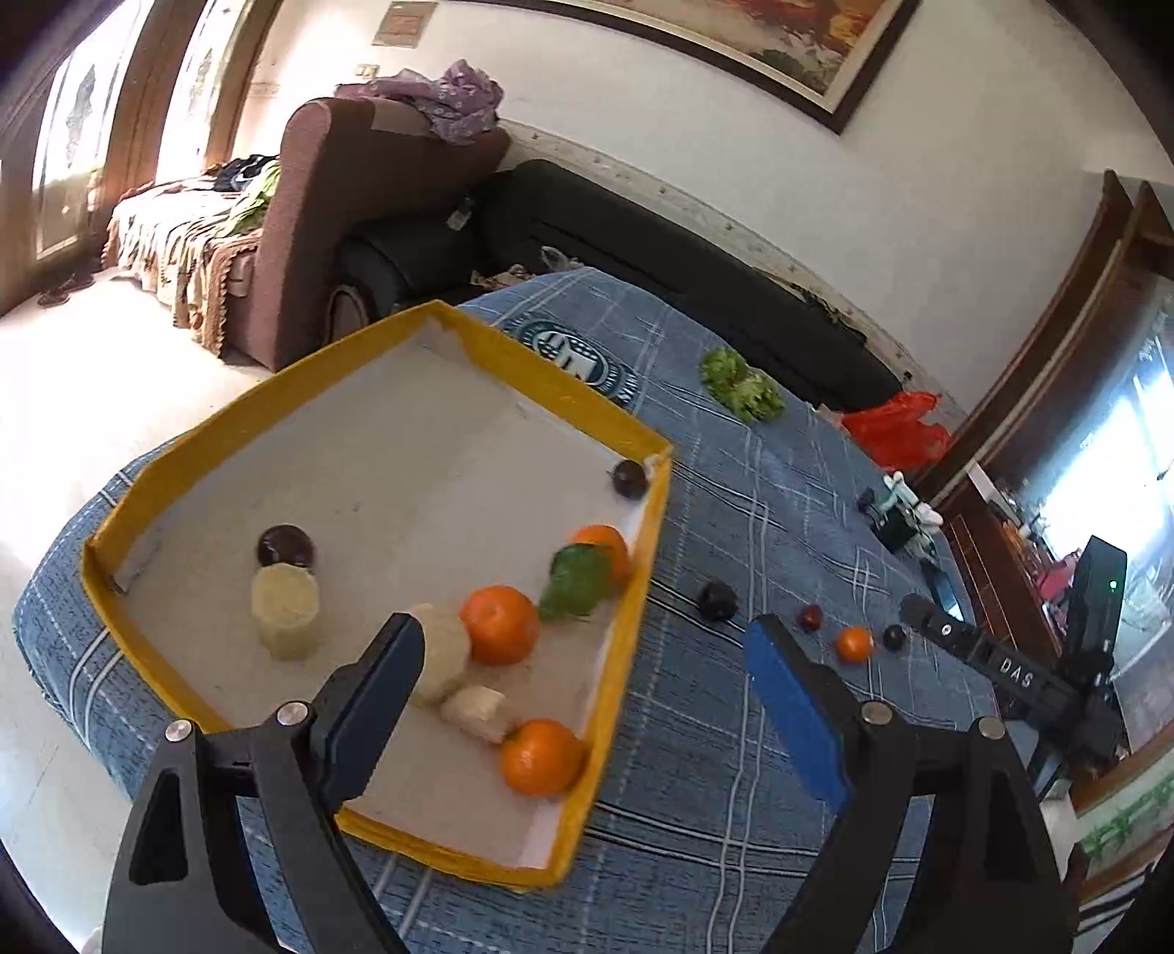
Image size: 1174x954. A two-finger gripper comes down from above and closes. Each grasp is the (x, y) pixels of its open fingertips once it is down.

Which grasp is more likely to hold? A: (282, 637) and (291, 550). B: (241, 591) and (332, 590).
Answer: B

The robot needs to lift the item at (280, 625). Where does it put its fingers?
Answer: [[234, 627], [341, 614]]

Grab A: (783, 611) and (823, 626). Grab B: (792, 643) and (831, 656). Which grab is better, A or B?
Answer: A

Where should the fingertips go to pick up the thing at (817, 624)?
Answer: [[792, 601], [818, 643]]

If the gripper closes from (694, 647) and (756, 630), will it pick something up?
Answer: No

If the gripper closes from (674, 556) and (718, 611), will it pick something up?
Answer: No

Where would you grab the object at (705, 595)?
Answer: [[690, 579], [733, 635]]

